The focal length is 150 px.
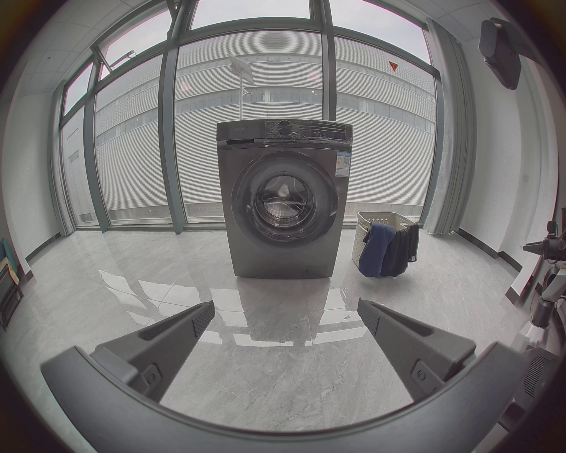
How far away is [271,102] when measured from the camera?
109.2cm

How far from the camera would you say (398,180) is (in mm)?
1427

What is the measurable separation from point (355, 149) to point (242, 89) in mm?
1168

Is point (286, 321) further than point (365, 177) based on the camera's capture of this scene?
No

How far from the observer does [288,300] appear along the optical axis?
75.3 cm

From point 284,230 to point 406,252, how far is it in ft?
2.496

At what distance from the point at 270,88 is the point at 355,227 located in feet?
5.160

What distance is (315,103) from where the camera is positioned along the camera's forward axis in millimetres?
1098

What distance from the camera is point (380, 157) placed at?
1.327 meters

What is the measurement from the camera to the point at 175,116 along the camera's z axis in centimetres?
108.4

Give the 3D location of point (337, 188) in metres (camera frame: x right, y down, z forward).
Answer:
(0.248, -0.173, 0.661)

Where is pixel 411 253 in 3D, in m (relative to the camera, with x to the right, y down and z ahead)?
(0.827, 0.176, 0.793)

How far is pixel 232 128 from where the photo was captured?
1.808 feet

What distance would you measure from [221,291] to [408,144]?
7.163 ft

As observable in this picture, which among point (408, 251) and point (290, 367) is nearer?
point (290, 367)

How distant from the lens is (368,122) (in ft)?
3.888

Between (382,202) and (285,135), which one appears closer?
(285,135)
